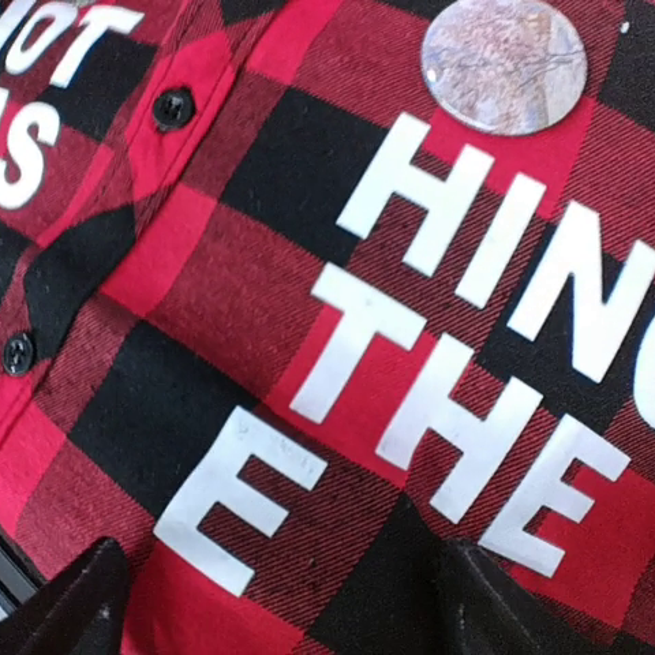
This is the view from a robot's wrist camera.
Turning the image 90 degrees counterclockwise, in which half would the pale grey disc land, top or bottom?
Top
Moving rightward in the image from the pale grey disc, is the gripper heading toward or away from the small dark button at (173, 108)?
Away from
